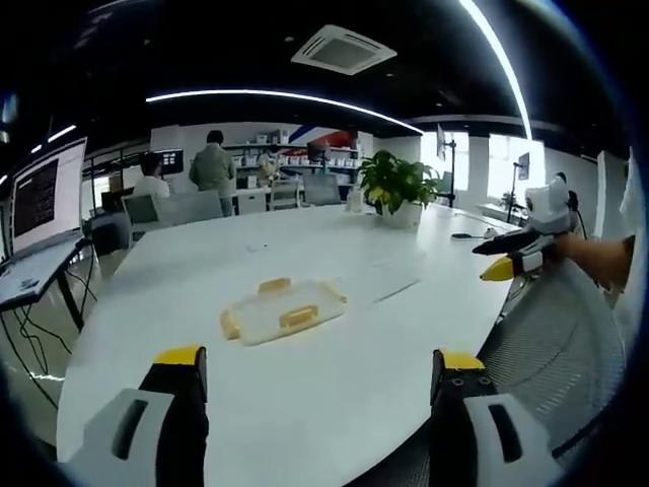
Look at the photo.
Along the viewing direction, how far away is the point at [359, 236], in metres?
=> 0.756 metres.
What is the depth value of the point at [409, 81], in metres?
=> 3.073 metres.
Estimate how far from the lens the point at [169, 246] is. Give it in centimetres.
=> 66.0 centimetres.
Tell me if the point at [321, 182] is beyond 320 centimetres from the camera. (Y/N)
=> N.
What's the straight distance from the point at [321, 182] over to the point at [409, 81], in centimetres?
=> 320.7 centimetres.
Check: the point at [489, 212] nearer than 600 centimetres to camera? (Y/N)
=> Y.
